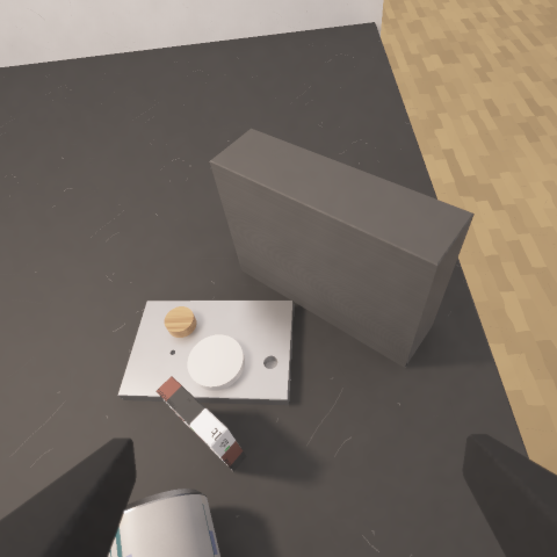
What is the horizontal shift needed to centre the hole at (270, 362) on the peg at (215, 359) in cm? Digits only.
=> 4.3
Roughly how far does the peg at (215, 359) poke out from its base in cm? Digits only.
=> 0.8
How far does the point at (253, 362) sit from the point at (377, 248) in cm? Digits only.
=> 14.2
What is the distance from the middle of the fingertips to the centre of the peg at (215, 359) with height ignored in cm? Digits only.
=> 13.0
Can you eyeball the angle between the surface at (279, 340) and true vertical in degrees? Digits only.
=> 90
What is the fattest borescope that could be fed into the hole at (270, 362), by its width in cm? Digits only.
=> 1.1
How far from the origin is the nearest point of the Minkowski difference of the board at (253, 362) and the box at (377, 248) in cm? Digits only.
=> 0.4
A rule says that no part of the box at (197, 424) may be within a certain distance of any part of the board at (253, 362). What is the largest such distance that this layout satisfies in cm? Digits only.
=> 0.6
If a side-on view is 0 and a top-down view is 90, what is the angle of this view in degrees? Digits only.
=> 53
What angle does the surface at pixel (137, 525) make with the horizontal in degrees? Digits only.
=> 4
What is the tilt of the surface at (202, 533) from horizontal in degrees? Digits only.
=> 66
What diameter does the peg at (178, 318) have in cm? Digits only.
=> 2.5
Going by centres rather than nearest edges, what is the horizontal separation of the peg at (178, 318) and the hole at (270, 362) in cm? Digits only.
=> 8.6
